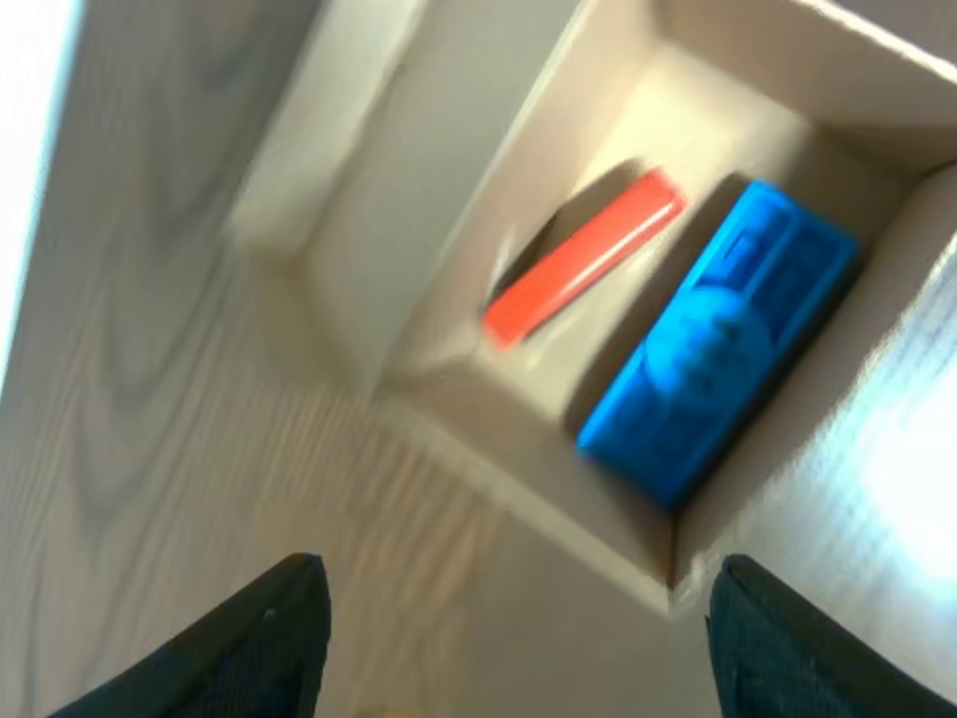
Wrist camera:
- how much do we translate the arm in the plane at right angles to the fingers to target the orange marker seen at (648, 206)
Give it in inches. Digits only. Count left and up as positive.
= (-2.3, +0.3)
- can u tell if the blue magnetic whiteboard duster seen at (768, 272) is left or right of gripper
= right
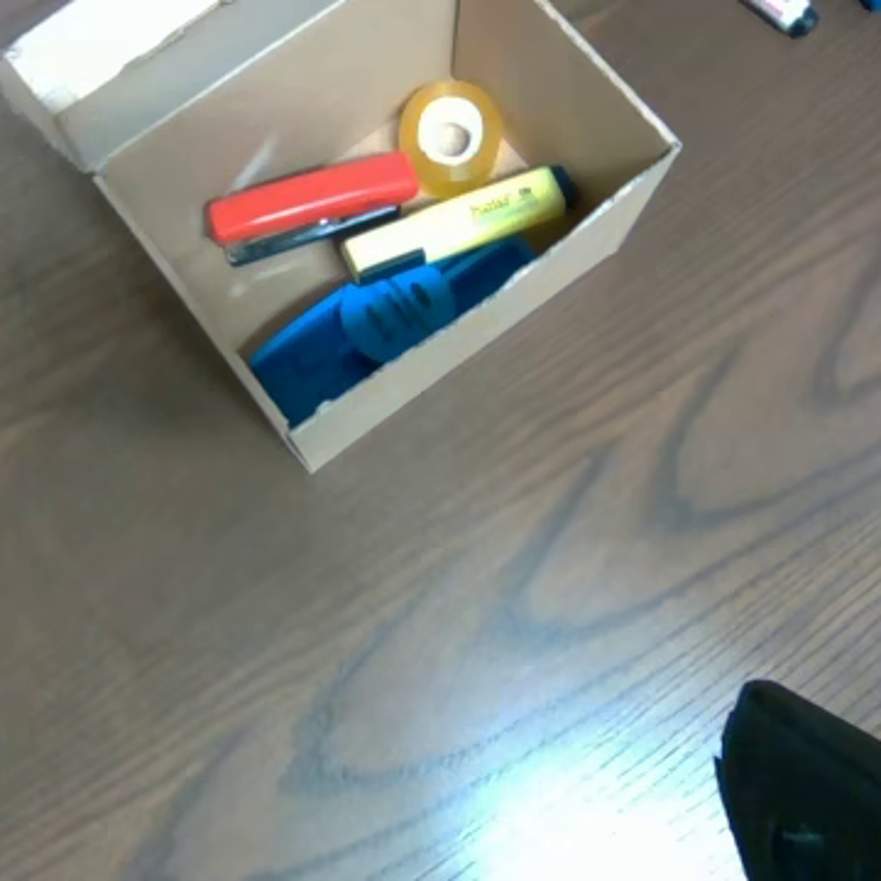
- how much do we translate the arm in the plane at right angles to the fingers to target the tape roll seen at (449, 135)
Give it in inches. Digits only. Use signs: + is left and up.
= (-2.0, +1.4)
